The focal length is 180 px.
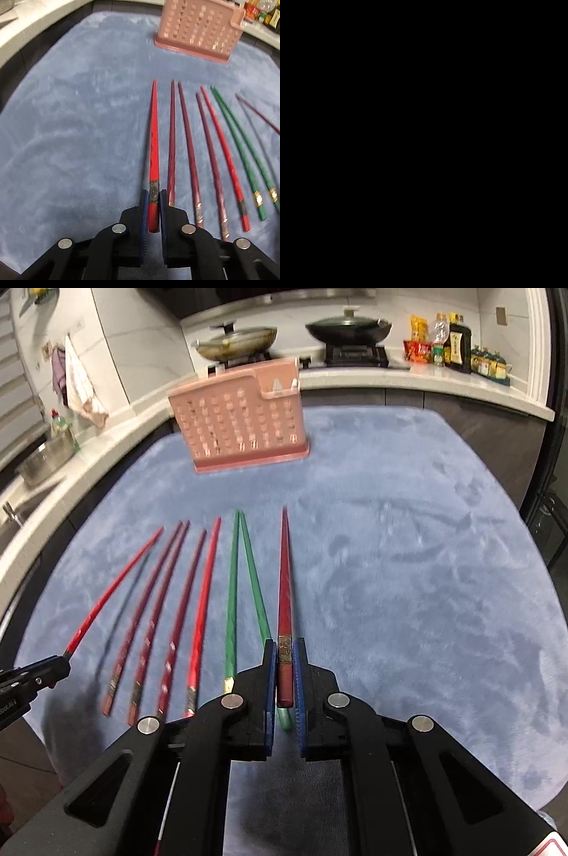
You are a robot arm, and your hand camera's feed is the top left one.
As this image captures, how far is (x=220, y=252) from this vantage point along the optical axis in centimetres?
5.6

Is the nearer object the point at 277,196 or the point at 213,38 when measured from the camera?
the point at 277,196

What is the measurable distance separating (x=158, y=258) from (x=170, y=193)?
72 mm

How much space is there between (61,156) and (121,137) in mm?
77

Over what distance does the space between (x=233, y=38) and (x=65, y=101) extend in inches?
14.43

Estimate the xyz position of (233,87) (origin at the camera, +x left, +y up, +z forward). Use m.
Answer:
(-0.188, 0.110, 0.310)

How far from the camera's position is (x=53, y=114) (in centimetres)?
22.3

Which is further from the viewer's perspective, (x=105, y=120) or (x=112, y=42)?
(x=112, y=42)

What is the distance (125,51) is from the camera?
0.327 meters

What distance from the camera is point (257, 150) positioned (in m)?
0.228

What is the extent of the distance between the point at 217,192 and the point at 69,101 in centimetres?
23.3

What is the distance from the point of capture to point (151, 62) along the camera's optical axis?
1.029 feet

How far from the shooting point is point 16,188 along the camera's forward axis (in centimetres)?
16.3

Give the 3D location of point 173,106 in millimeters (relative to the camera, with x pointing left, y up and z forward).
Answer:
(-48, 50, 253)

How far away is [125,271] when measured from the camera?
134 millimetres

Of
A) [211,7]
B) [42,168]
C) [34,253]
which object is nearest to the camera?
[34,253]

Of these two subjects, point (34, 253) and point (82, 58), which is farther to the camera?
point (82, 58)

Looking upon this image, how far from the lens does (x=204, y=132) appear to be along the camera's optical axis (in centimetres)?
23.3

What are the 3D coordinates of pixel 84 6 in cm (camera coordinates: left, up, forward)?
(23.0, 52.9, 52.9)

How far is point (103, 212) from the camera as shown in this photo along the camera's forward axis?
16.4 cm

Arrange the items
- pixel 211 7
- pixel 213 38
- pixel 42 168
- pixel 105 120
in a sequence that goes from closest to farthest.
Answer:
pixel 42 168
pixel 105 120
pixel 211 7
pixel 213 38

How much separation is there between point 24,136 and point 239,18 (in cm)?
48.8

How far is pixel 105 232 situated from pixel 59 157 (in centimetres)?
14.6
